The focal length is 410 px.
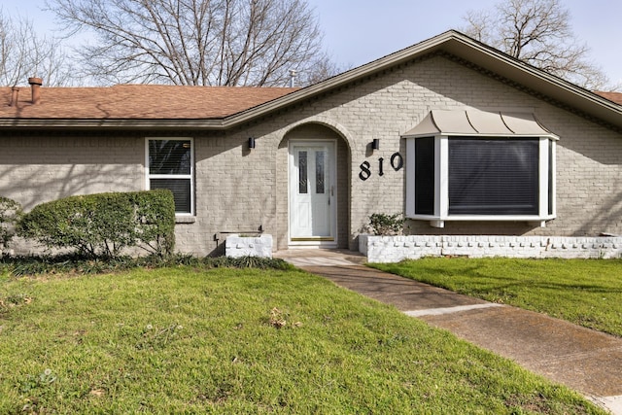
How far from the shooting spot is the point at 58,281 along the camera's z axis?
619 centimetres

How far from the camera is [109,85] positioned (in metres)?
22.1

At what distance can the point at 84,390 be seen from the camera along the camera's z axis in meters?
2.92

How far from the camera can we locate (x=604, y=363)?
11.5 ft

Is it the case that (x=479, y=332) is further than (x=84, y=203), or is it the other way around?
(x=84, y=203)

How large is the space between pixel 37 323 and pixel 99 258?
3.49m

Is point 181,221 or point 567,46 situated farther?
point 567,46

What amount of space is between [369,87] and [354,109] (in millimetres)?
626

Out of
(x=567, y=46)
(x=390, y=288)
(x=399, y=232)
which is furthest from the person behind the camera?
(x=567, y=46)

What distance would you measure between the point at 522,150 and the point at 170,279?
7.78 meters

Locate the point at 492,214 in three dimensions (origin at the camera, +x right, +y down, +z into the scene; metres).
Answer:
(3.99, 0.15, 9.08)

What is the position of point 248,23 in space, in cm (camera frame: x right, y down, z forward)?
(-348, -1021, 2294)

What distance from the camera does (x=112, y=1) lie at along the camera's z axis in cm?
2125

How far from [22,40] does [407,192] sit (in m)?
21.7

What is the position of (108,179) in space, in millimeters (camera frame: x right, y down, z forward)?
(-4405, -613, 8969)

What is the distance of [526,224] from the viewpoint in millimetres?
9648

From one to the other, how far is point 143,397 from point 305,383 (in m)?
1.13

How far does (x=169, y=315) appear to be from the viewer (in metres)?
4.50

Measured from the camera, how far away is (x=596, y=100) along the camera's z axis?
895cm

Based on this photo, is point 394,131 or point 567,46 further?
point 567,46

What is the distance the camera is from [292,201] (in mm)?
9945

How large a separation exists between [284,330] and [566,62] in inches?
1088

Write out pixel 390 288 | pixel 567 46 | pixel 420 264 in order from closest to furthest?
1. pixel 390 288
2. pixel 420 264
3. pixel 567 46
